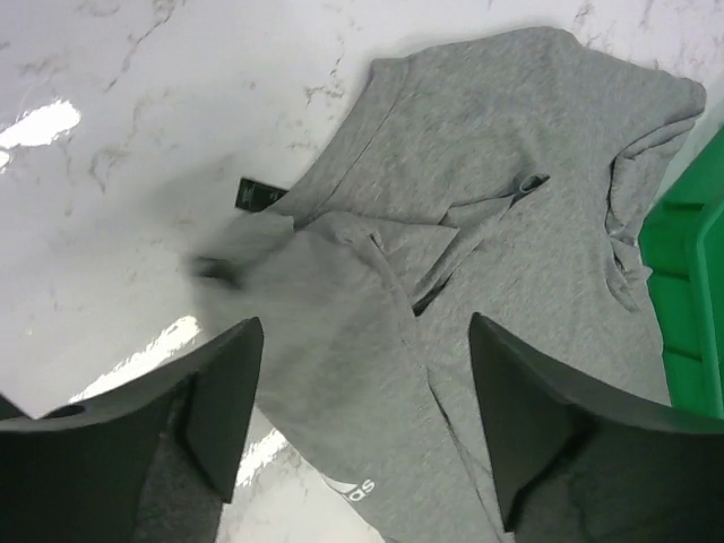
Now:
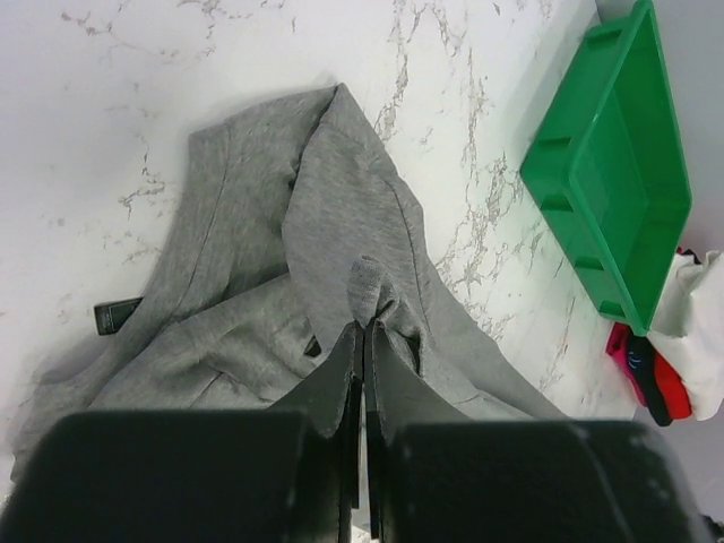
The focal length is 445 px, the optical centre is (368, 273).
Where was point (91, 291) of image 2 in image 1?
[249, 161]
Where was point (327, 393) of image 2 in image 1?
on the gripper
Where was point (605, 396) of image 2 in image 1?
hidden
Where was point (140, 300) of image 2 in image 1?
[286, 191]
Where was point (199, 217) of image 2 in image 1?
[361, 135]
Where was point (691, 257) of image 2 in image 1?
out of view
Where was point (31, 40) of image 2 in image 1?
out of view
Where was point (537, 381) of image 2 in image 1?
hidden
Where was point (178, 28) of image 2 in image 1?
out of view
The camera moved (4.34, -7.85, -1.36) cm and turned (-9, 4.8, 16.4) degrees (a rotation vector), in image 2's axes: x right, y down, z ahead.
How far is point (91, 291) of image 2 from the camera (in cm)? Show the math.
Match in image 1: (249, 161)
Lens distortion: small
With the camera's turn undone = (249, 161) rotated by (9, -4.8, -16.4) degrees = (162, 127)
Parallax in y = 127 − 291 = -164 px
Pixels from centre = 127 − 273 = -146 px
Depth = (focal length × move down − pixels from centre × move ahead) / parallax = (445 × (-7.85) − (-146) × (-1.36)) / (-164) = (-3493.25 − 198.56) / (-164) = -3691.81 / (-164) = 22.5 cm
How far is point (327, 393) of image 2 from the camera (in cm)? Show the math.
Match in image 1: it moves with the camera, so can't triangulate
Estimated depth ≈ 8.4 cm
